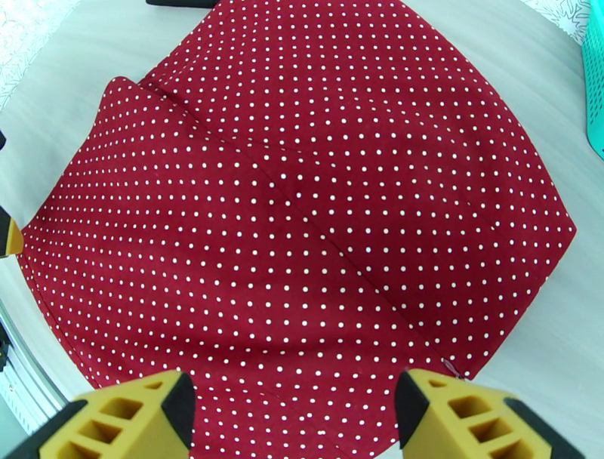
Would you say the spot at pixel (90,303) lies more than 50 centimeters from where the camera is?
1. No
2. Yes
1
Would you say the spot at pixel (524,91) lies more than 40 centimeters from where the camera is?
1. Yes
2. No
2
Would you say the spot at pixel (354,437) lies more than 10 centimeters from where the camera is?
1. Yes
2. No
1
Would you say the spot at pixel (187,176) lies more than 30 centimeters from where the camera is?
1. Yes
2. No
2
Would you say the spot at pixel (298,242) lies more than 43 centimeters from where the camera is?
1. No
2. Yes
1
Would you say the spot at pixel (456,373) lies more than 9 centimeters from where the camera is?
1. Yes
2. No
1
